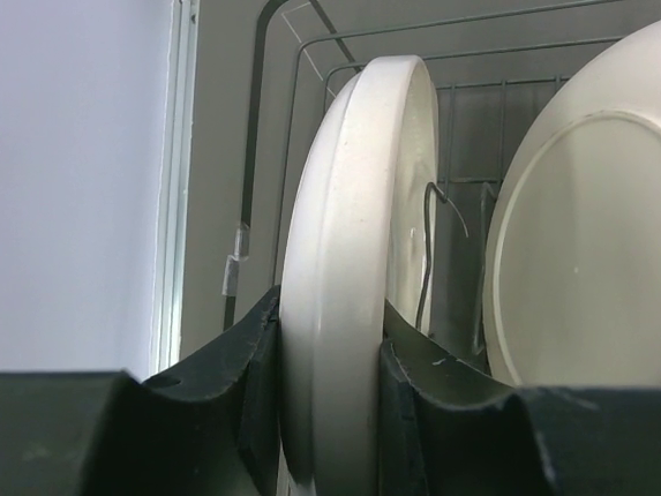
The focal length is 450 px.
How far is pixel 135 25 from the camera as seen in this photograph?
0.436 m

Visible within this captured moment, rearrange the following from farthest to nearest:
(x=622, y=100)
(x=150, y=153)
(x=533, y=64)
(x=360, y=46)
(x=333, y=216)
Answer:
1. (x=150, y=153)
2. (x=360, y=46)
3. (x=533, y=64)
4. (x=622, y=100)
5. (x=333, y=216)

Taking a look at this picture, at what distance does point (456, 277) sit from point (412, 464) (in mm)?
245

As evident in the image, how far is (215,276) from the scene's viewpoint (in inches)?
14.68

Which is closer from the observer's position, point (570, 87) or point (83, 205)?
point (570, 87)

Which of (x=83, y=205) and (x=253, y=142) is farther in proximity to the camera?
(x=83, y=205)

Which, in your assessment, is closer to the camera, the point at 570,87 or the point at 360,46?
the point at 570,87

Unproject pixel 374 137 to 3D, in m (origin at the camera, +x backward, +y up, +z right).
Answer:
(-0.107, 0.026, 0.010)

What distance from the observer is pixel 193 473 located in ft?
0.181

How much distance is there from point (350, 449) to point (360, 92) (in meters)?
0.085

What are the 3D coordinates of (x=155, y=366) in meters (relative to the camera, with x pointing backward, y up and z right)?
(-0.432, -0.114, -0.169)

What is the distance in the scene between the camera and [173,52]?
45.8cm

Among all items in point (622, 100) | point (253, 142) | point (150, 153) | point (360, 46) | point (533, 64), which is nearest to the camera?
point (622, 100)

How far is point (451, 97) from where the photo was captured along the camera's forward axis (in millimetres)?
304

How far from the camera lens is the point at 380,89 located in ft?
0.379

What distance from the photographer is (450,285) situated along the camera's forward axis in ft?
0.973

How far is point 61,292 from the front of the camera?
0.367 metres

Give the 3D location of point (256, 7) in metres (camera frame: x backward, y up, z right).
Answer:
(-0.382, 0.208, -0.064)

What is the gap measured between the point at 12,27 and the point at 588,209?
0.402m

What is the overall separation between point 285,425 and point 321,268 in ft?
0.122

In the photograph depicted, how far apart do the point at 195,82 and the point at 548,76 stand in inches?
11.37

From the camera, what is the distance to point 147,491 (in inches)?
1.68

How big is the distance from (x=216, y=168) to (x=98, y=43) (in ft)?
0.541
